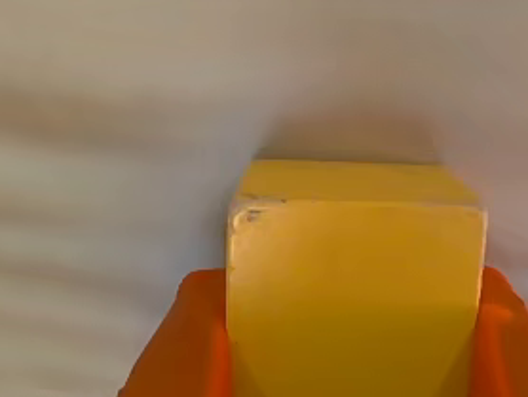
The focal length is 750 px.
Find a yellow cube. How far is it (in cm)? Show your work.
Position in the image: (356, 261)
Edges: (228, 295), (477, 302)
Size in the image = sqrt((477 - 228)^2 + (302 - 295)^2) = 249 px
Actual size ≈ 4.0 cm
Distance from the camera = focal length * actual size / size in the image = 750 * 4.0 / 249 = 12.0 cm
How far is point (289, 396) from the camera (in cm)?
12.5
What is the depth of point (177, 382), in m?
0.110
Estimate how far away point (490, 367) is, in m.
0.114
